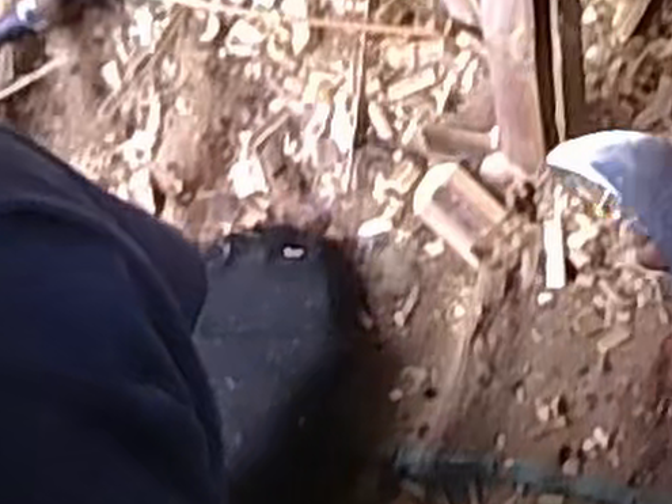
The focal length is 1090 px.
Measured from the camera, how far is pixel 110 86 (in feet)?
2.267

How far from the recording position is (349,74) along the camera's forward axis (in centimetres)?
67.5

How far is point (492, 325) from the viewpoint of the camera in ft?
2.207

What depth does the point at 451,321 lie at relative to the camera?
0.673 metres

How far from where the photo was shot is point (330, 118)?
0.677m

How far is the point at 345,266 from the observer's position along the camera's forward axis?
2.214ft

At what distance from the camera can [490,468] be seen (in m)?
0.677

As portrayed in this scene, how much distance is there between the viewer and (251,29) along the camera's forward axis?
67.9 cm

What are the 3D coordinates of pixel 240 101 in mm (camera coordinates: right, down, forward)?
(-53, -91, 680)

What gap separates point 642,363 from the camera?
66.7 centimetres
